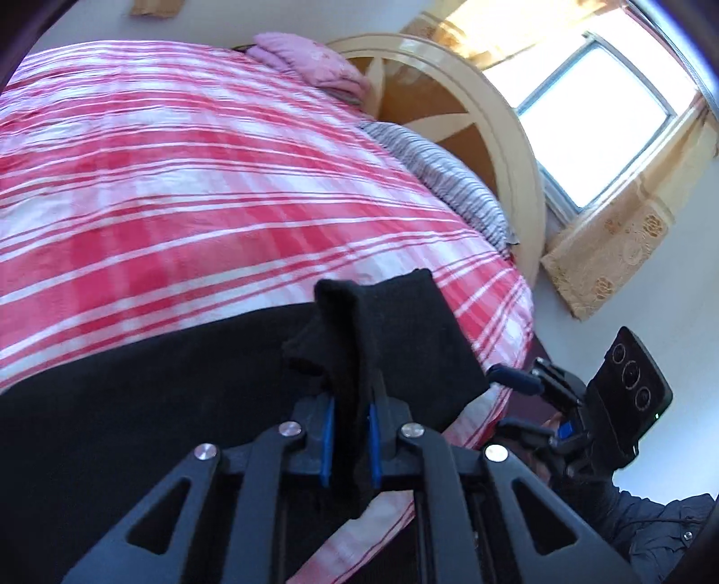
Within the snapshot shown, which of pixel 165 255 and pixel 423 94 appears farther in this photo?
pixel 423 94

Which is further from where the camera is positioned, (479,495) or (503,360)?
(503,360)

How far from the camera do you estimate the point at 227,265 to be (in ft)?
0.62

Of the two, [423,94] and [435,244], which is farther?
[423,94]

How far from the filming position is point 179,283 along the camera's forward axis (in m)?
0.16

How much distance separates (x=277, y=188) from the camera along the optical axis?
0.29 meters

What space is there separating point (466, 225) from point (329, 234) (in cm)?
52.8

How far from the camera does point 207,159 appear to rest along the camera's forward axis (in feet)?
0.81

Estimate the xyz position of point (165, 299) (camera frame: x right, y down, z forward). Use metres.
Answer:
(-0.118, -0.004, 0.146)

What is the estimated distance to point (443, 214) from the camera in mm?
589

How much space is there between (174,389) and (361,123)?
946 mm

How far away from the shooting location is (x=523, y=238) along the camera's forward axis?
877 mm

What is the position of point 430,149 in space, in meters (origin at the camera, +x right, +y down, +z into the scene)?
(0.256, -0.508, 0.759)

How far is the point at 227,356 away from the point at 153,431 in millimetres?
62

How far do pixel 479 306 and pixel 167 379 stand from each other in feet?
1.17

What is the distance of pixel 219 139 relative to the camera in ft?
0.92

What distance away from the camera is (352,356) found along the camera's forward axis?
11.5 centimetres

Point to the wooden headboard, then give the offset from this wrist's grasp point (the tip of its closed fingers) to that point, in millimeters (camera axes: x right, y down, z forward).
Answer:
[472, 117], offset (495, -805, 713)
